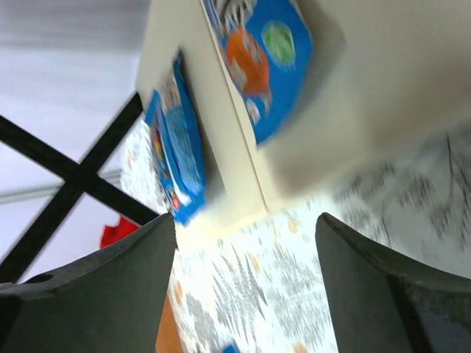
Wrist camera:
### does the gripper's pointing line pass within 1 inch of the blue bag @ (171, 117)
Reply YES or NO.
NO.

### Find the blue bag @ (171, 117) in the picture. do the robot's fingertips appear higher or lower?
Lower.

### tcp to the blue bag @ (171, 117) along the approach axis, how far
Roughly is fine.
5 inches.

